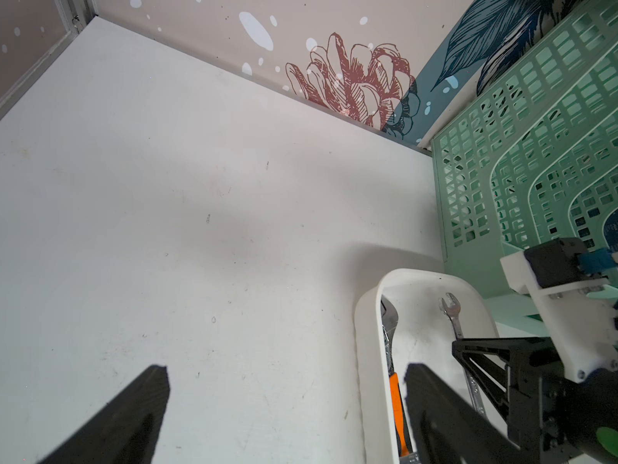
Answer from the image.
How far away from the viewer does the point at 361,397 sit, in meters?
That's 0.295 m.
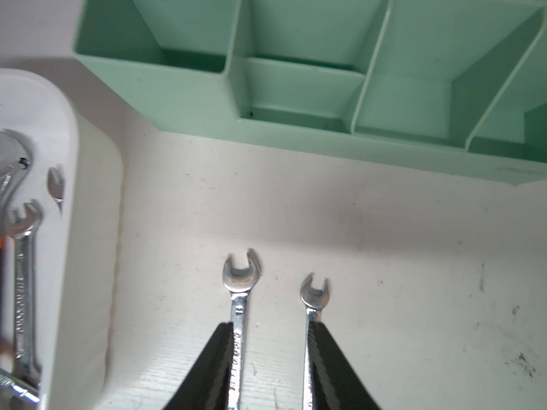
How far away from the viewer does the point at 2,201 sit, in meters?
That's 0.180 m.
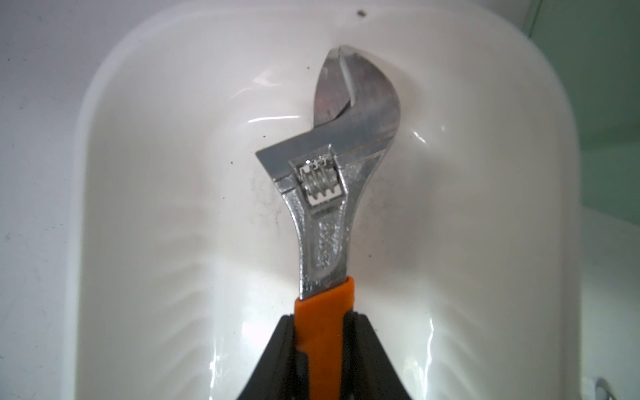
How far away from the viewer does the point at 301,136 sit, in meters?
That's 0.078 m.
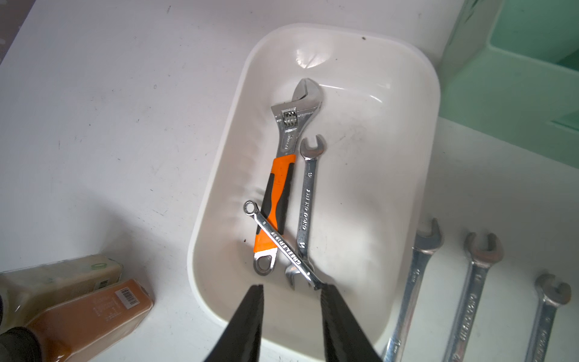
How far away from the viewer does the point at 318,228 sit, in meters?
That's 0.213 m.
